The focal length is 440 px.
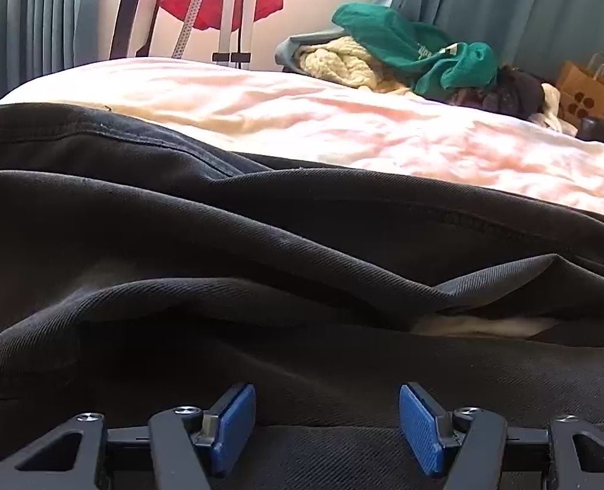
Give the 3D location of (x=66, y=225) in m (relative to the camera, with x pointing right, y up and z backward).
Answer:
(-0.093, 0.009, -0.158)

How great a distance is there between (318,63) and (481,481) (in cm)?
147.8

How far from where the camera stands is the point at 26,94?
450 mm

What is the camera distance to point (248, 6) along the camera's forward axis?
3.416ft

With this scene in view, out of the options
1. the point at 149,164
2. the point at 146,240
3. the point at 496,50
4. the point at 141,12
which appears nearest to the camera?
the point at 146,240

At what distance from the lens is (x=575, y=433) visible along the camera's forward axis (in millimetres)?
78

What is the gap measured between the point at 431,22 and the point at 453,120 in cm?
123.3

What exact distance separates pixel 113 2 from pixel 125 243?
1742 millimetres

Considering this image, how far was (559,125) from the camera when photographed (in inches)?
48.78

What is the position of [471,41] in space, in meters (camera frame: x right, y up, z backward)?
(0.682, 0.860, -1.617)

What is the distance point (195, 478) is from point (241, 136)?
0.411 meters

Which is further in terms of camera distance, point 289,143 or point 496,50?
point 496,50

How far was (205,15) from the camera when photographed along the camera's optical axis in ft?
3.931

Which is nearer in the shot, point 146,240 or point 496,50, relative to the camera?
point 146,240

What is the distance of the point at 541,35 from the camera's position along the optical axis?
5.293ft

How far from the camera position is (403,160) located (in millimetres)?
478

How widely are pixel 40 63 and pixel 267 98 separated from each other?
4.799ft

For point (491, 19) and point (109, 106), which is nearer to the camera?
point (109, 106)

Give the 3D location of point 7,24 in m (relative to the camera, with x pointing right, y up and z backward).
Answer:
(-1.164, 0.897, -1.304)

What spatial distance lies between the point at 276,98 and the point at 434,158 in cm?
20.4

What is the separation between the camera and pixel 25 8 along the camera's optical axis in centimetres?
131.4

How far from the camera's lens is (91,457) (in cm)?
7.3

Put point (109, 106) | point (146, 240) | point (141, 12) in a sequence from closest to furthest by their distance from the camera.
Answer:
point (146, 240), point (109, 106), point (141, 12)
